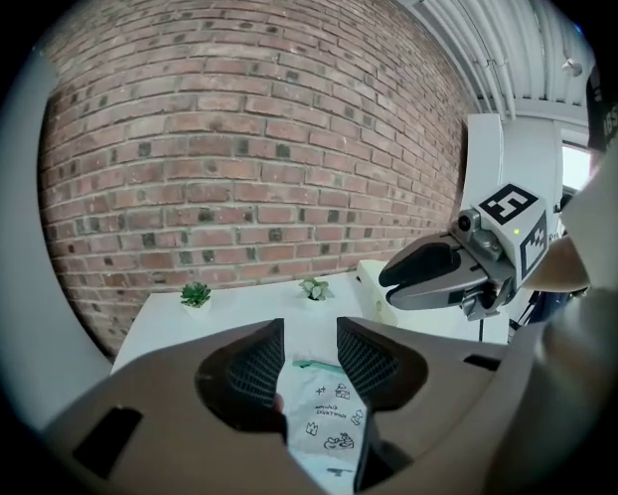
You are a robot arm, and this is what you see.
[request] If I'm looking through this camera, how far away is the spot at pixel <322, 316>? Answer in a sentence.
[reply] From where the picture was taken, the spot at pixel <322, 316> is about 37.4 cm away.
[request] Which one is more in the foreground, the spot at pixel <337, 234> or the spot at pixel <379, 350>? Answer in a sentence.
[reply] Between the spot at pixel <337, 234> and the spot at pixel <379, 350>, the one more in the foreground is the spot at pixel <379, 350>.
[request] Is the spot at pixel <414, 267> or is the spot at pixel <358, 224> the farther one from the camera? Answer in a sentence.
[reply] As for the spot at pixel <414, 267> and the spot at pixel <358, 224>, the farther away is the spot at pixel <358, 224>.
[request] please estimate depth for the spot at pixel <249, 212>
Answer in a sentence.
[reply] The distance from the camera to the spot at pixel <249, 212> comes out to 38.7 cm.
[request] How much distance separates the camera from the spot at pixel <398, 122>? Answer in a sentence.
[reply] The distance between the lens and the spot at pixel <398, 122> is 45.9 cm.
